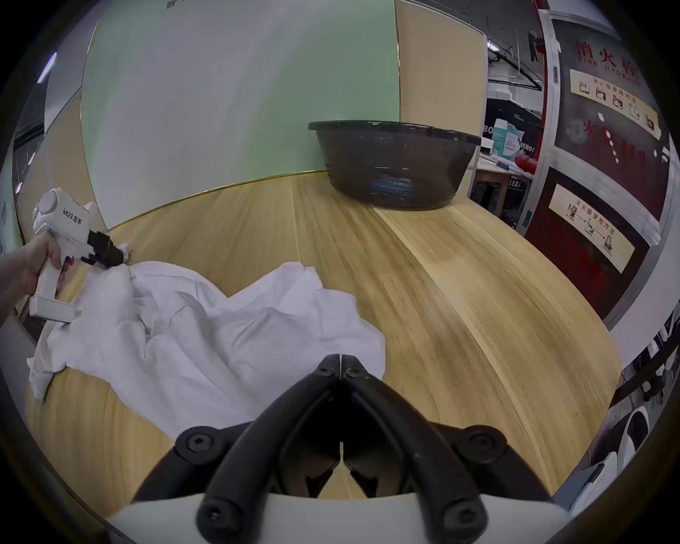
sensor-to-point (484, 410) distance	10.6 cm
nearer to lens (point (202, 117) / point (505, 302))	point (505, 302)
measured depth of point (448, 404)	11.8 cm
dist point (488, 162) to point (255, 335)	145.1 cm
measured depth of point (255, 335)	14.7 cm
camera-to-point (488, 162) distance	92.8 cm
